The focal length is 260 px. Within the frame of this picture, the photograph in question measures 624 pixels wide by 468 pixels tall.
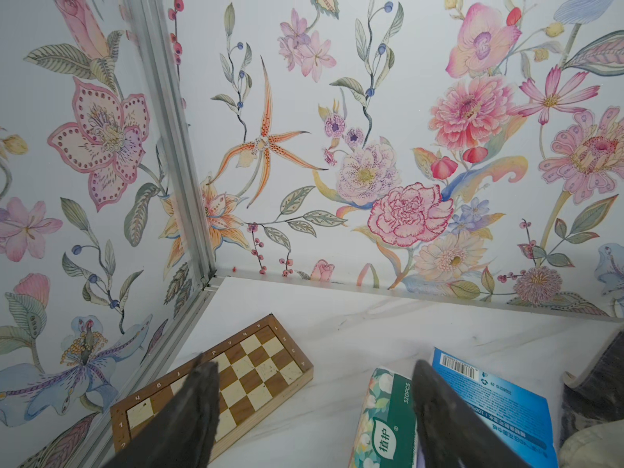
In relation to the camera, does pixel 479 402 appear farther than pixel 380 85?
No

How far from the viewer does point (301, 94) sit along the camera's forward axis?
436 mm

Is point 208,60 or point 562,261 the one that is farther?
point 562,261

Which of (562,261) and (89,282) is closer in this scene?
(89,282)

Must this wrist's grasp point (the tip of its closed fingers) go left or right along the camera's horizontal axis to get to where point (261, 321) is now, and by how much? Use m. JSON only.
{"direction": "left", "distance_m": 0.088}

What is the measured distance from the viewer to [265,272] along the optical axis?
24.70 inches

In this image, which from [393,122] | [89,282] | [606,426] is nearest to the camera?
[606,426]

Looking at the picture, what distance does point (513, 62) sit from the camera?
1.234ft

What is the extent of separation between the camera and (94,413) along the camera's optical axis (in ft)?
1.294

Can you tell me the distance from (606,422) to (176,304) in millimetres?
708

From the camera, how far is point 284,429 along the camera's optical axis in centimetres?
35.0

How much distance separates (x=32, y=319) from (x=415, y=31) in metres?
0.599

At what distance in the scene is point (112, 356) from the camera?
0.418m

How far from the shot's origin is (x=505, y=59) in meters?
0.375

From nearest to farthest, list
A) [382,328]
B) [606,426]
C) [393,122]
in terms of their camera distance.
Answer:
[606,426]
[393,122]
[382,328]

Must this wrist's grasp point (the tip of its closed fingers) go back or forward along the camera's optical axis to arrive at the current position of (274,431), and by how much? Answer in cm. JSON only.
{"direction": "forward", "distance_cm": 25.2}

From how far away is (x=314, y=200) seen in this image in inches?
20.67

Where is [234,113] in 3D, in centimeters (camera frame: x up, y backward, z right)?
(20.1, -46.6, -13.6)

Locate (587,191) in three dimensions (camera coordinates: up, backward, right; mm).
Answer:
(70, -447, 482)

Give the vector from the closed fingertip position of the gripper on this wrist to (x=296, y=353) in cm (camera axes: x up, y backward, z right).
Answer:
(-12.2, -30.9, -2.5)

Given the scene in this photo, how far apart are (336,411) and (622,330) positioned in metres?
0.402

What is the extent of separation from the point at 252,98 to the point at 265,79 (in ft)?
0.121

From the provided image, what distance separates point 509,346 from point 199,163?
0.651m

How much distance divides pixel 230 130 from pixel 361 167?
0.248 meters

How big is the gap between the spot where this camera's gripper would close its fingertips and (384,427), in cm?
23.1

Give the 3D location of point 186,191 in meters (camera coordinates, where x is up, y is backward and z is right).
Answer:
(0.079, -0.518, -0.246)

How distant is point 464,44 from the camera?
0.374 m
